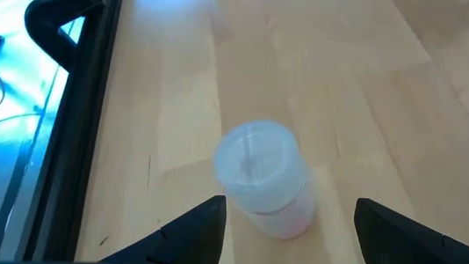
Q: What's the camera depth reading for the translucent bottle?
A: 0.102m
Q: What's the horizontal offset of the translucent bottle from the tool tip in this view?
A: 0.012m to the left
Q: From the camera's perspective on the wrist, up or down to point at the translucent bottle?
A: Up
